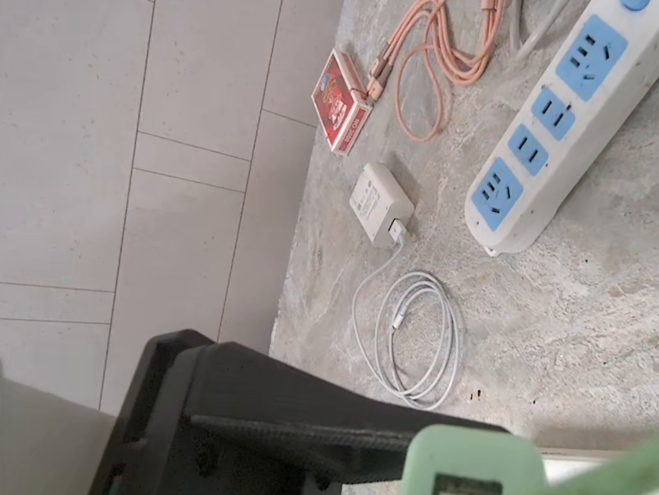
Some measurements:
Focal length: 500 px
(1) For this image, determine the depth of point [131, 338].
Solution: About 71.0 centimetres.
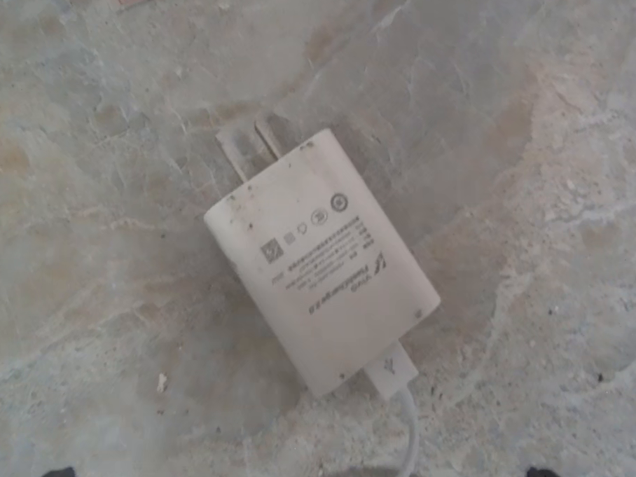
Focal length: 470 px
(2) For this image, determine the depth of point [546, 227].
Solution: About 16.6 centimetres.
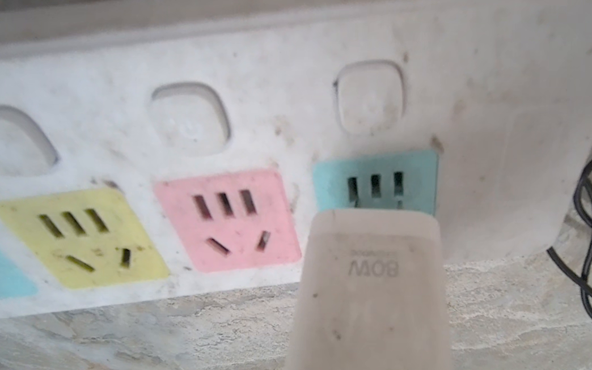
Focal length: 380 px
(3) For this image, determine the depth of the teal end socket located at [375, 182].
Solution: About 10.8 centimetres.
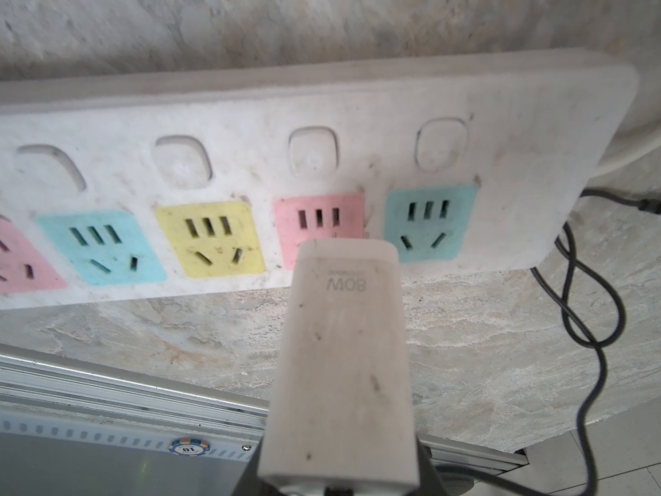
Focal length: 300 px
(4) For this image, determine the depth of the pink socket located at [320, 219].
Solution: About 12.1 centimetres.
